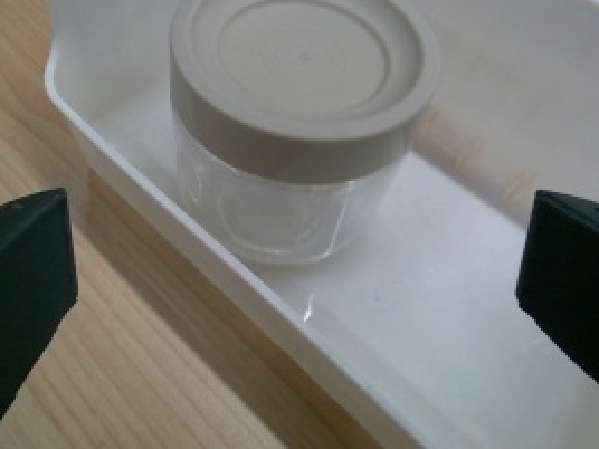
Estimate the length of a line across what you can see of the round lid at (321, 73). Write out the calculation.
Physical size ≈ 7.3 cm
Edge pixels: (173, 73), (436, 73)
Size in the image = 436 - 173 = 263 px
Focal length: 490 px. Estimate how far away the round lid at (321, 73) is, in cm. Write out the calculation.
Depth = focal length · physical size / size in the image = 490 · 7.3 / 263 = 13.6 cm
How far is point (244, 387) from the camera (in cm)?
17.0
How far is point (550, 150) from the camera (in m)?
0.20
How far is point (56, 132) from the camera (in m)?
0.23
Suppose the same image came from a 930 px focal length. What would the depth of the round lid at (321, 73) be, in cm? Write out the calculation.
Depth = focal length · physical size / size in the image = 930 · 7.3 / 263 = 25.8 cm
